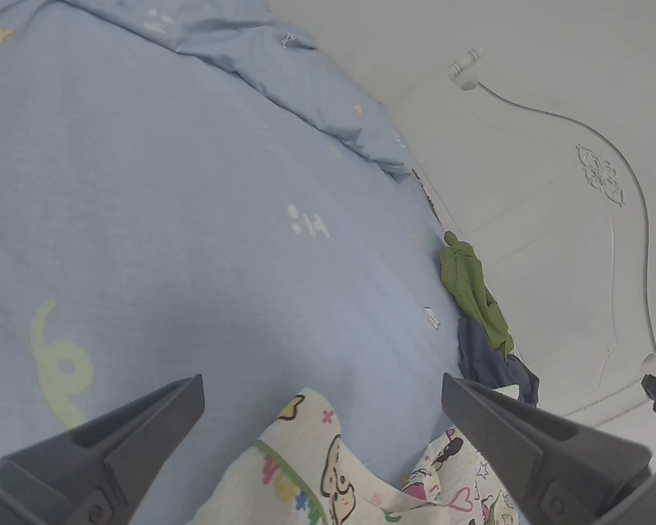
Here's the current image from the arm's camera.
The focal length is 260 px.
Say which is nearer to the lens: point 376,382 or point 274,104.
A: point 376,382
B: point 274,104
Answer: A
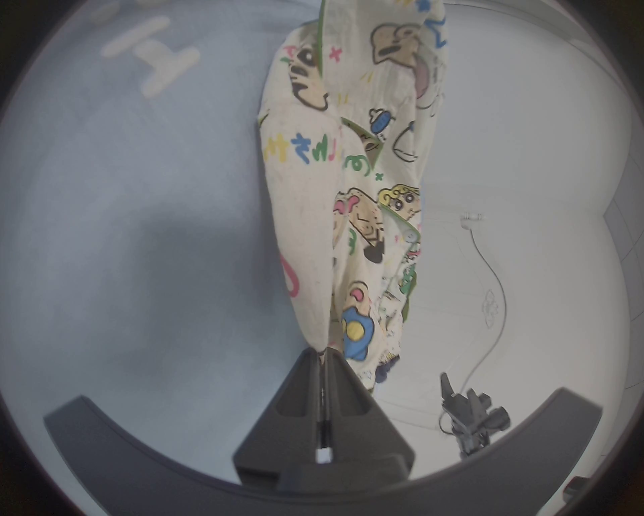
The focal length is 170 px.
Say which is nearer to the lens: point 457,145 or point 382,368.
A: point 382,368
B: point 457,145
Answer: A
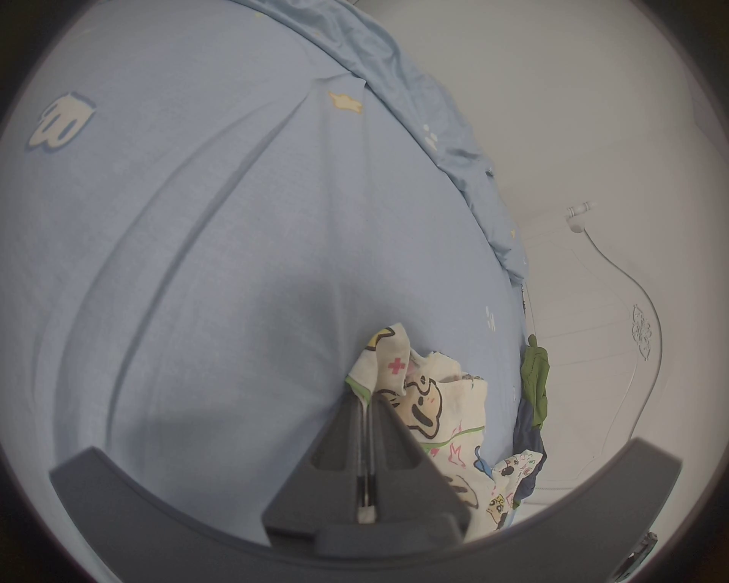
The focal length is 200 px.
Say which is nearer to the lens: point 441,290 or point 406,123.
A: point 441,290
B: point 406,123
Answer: A
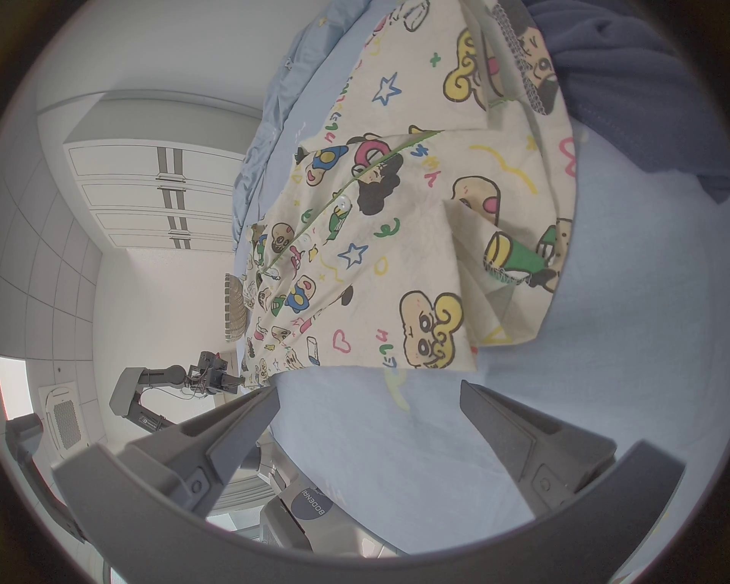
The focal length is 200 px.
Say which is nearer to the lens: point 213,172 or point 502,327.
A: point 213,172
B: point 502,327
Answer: B
